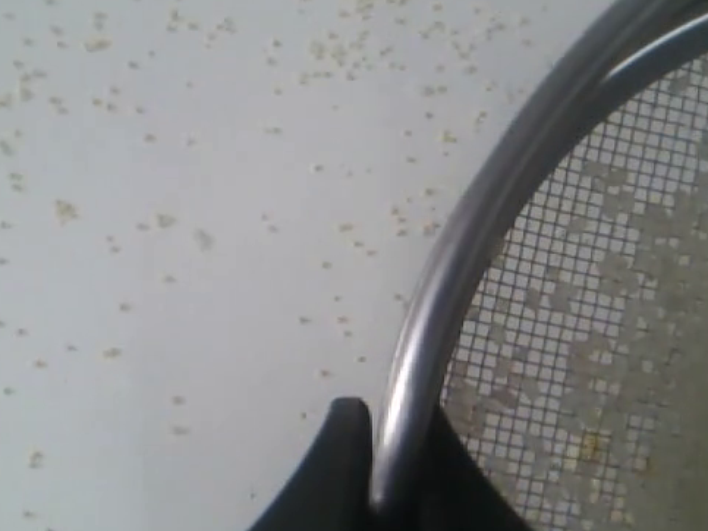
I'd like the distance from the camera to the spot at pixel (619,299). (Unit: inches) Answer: 7.1 inches
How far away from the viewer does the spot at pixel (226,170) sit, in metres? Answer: 0.173 metres
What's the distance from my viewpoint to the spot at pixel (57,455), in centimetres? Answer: 16.4 centimetres
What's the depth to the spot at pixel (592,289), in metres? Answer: 0.179 metres
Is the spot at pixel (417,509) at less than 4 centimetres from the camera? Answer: no
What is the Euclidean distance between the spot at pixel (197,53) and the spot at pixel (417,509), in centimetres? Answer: 12.8 centimetres
